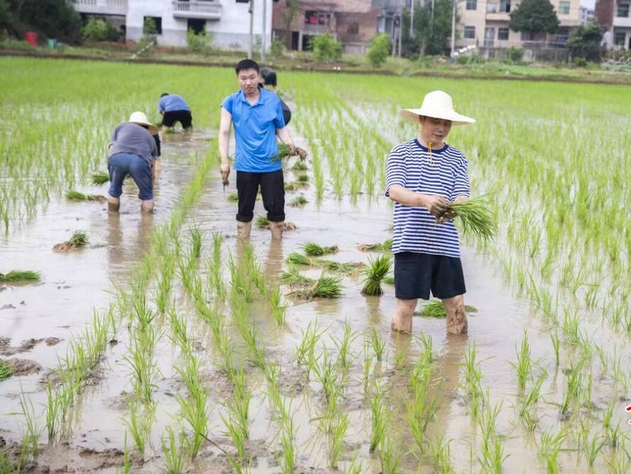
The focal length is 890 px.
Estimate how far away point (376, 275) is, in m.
4.594
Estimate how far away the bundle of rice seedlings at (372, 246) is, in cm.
574.2
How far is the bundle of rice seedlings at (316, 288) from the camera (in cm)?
456.2
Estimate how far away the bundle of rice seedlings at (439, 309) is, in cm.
434.0
